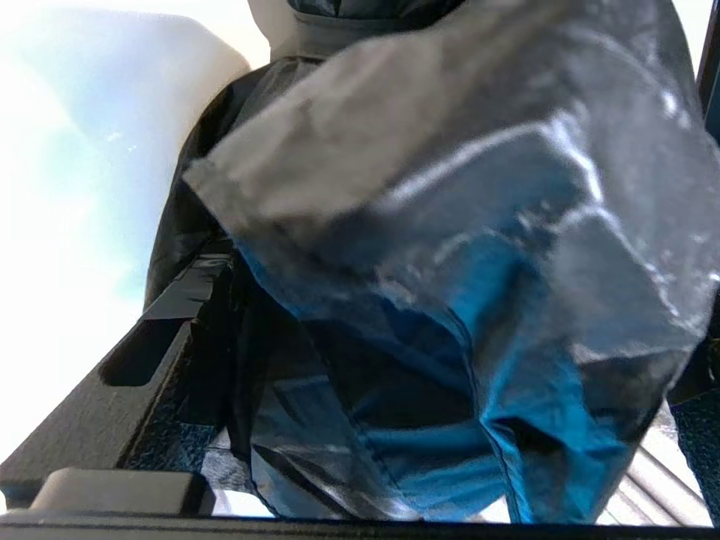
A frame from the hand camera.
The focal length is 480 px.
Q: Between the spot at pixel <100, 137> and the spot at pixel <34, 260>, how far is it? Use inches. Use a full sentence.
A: The direct distance between the spot at pixel <34, 260> and the spot at pixel <100, 137> works out to 3.0 inches.
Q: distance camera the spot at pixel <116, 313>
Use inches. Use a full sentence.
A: The distance between the lens and the spot at pixel <116, 313> is 11.3 inches.
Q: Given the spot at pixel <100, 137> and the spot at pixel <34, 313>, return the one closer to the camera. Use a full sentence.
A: Of the spot at pixel <100, 137> and the spot at pixel <34, 313>, the one in front from the camera's view is the spot at pixel <100, 137>.
